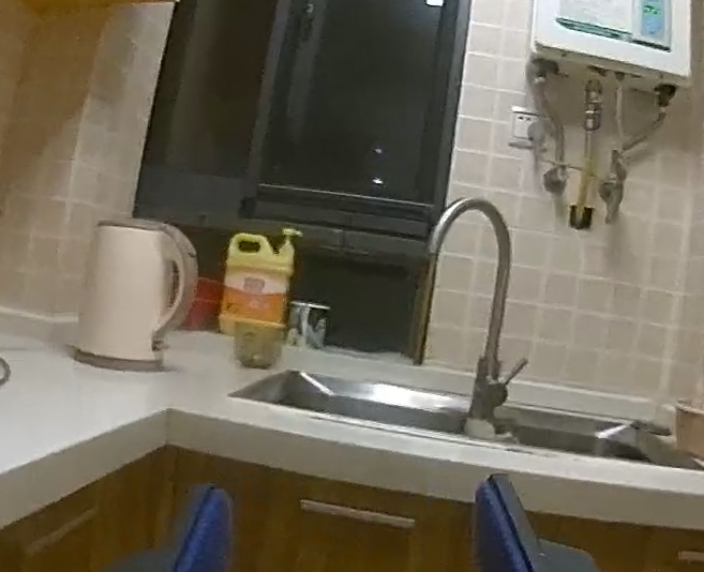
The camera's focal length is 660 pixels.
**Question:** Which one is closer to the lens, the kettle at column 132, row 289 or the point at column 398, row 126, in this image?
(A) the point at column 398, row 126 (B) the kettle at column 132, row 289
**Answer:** (B) the kettle at column 132, row 289

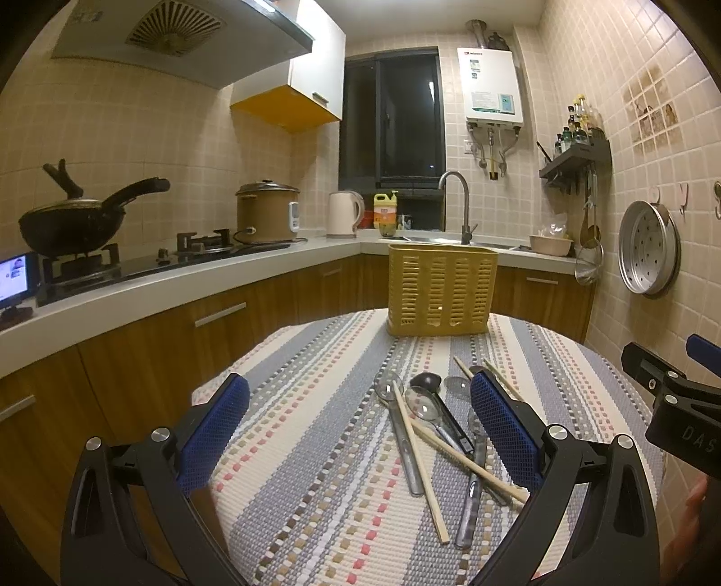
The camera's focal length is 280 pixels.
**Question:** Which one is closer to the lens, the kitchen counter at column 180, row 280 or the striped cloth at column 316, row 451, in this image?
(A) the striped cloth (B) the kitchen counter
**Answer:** (A) the striped cloth

